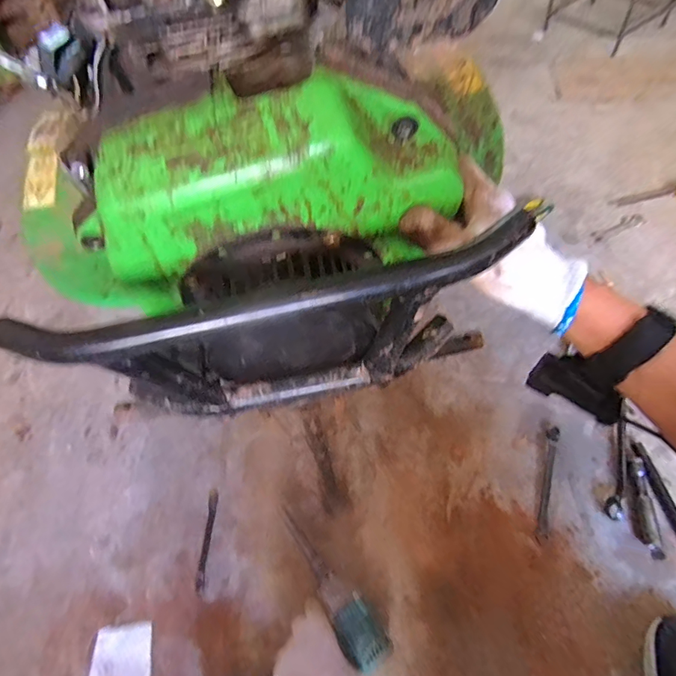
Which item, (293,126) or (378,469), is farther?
(378,469)

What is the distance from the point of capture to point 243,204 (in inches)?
10.97

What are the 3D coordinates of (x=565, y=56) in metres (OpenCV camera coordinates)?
(0.848, -1.050, 1.607)

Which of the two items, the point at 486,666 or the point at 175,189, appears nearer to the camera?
the point at 175,189

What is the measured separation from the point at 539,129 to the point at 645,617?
1222 millimetres

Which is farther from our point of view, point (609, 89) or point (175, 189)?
point (609, 89)

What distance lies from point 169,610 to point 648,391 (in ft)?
2.273

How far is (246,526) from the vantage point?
71.7 centimetres

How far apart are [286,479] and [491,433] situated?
0.384m

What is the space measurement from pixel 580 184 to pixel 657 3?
1.014 m

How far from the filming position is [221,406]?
355 mm

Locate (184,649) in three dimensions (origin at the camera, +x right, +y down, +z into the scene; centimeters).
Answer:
(-22.2, 45.1, 62.4)

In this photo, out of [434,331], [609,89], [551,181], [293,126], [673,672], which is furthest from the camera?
[609,89]

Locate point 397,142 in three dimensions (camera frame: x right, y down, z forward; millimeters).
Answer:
(42, -137, 301)

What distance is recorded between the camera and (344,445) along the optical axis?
2.566 feet

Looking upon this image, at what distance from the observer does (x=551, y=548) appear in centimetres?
67.9

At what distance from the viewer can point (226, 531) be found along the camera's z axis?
714 mm

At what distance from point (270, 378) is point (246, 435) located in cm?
48.8

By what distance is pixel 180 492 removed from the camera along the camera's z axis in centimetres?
75.4

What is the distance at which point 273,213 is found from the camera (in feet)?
0.948

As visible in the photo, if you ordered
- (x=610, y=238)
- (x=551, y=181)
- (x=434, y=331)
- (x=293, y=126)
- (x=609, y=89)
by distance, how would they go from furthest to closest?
(x=609, y=89) > (x=551, y=181) > (x=610, y=238) > (x=434, y=331) > (x=293, y=126)

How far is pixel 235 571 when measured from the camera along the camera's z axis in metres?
0.677

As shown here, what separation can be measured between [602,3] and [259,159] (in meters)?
2.460
